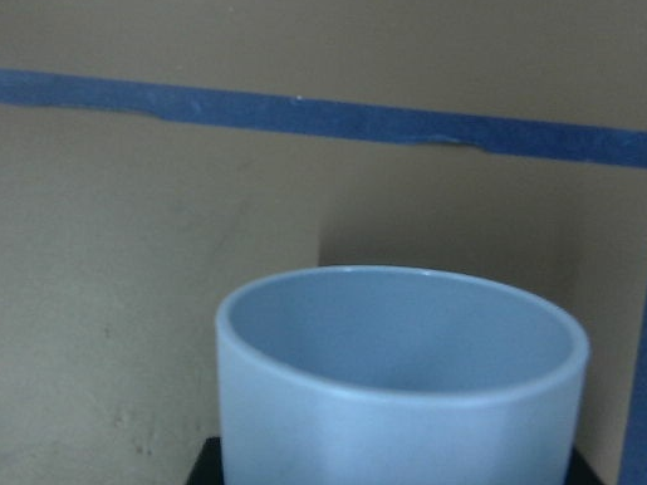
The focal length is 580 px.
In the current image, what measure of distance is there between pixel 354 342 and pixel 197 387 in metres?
0.049

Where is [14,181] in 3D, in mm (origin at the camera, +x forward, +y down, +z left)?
(168, -17, 88)

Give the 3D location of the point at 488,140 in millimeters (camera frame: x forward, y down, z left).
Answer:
(160, -28, -45)

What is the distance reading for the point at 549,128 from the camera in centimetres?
15.8

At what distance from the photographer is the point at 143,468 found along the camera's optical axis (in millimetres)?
174

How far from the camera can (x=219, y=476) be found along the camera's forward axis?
13.0 cm

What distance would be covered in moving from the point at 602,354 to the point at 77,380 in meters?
0.152

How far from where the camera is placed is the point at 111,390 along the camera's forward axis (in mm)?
172

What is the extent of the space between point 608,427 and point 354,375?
7.6cm

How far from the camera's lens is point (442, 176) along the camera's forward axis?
0.161 meters

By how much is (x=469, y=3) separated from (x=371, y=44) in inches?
1.12

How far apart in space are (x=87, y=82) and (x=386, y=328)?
10.8 centimetres

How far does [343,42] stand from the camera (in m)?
0.159

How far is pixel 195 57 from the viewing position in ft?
0.531

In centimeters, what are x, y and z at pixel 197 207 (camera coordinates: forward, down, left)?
(16.6, -1.0, 3.5)

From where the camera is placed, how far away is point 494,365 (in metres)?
0.156

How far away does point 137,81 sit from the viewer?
0.163 meters

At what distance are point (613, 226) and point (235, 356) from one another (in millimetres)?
109
